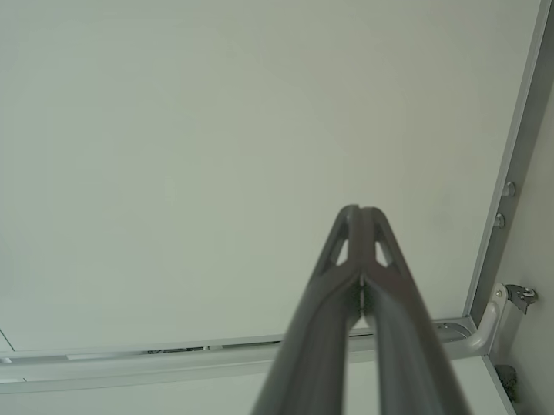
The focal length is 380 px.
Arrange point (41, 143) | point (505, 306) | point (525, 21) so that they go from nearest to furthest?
point (525, 21)
point (41, 143)
point (505, 306)

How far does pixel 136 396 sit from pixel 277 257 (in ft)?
1.458

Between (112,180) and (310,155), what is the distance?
373 millimetres

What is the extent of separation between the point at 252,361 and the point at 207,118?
59.8 cm

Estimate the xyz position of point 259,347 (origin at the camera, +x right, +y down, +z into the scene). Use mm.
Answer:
(-43, 359, 982)

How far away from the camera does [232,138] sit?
2.382 ft

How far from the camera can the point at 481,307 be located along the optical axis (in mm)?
952

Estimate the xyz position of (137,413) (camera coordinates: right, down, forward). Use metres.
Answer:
(-0.298, 0.446, 0.859)

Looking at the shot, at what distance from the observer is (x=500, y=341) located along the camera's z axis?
2.868 ft

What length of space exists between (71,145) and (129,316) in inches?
16.68

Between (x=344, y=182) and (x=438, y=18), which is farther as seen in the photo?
(x=344, y=182)

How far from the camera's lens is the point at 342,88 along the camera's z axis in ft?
2.204

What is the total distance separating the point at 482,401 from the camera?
2.538ft

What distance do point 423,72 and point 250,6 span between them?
1.027 ft

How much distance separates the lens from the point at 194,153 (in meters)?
0.740

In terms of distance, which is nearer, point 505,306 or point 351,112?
point 351,112

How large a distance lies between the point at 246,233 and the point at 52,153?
37.3 cm

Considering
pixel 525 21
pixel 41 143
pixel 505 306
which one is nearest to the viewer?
pixel 525 21

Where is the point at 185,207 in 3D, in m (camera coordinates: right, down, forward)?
(-0.177, -0.001, 0.793)

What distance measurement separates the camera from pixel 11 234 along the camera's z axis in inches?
32.74

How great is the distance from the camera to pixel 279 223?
2.665 feet

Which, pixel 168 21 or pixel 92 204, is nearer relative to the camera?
pixel 168 21

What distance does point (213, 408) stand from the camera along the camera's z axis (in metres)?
0.854
